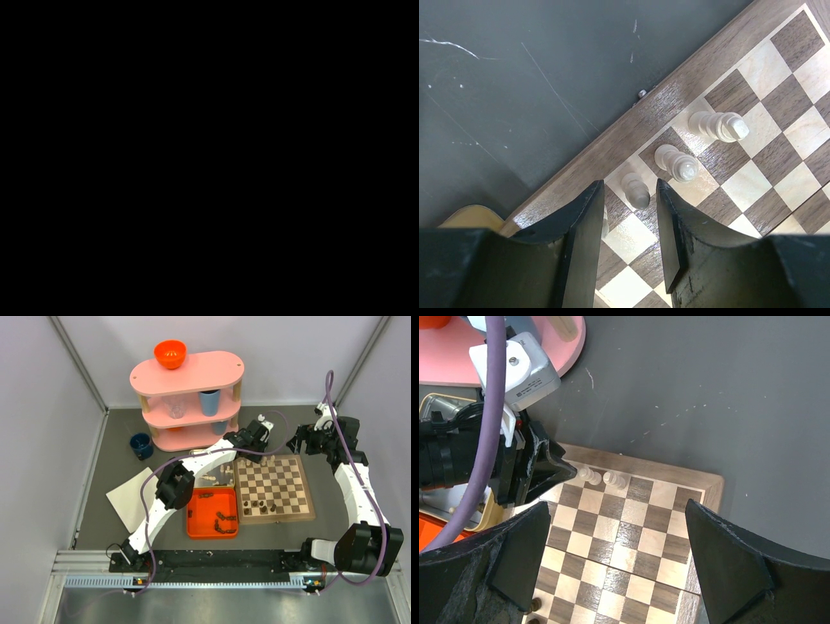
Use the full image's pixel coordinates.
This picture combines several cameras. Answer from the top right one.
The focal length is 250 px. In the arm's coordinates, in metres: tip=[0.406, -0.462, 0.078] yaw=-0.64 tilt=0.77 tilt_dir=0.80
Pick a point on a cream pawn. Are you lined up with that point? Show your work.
Cream pawn: pixel (636, 191)
Going straight down, the gripper lands at: (626, 180)
Offset right in the picture ≈ 0.005 m
Offset up in the picture ≈ -0.003 m
Picture right, in the arm's axes = (cos(yaw), sin(yaw)) = (cos(-0.64), sin(-0.64)) = (0.802, -0.597)
Picture up, in the arm's axes = (-sin(yaw), cos(yaw)) = (0.597, 0.802)
Move = offset right × picture right + offset up × picture up = 0.005 × (0.802, -0.597) + (-0.003) × (0.597, 0.802) = (0.002, -0.005) m
Goal = tip + move = (0.406, -0.462) + (0.002, -0.005) = (0.408, -0.467) m
Distance to move = √(0.002² + (-0.005)²) = 0.005 m
Lined up (within 0.02 m)? 0.005 < 0.02, so yes
